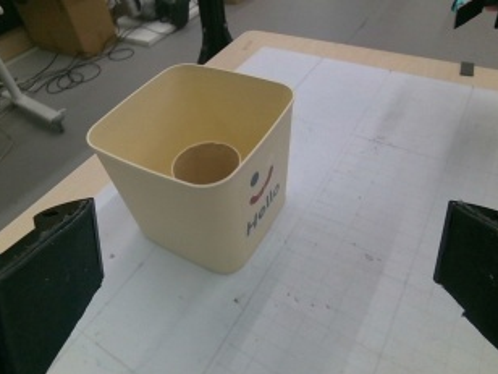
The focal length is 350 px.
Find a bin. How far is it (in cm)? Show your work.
Pixel: (223, 164)
Endpoints: (150, 239), (233, 74)
Size in pixels = √((233 - 150)² + (239 - 74)²) = 185 px
True size ≈ 20.1 cm
Depth = focal length × true size / size in pixels = 350 × 20.1 / 185 = 38.0 cm
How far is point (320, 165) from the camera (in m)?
0.470
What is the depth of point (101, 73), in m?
2.028
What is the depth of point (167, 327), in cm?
33.4
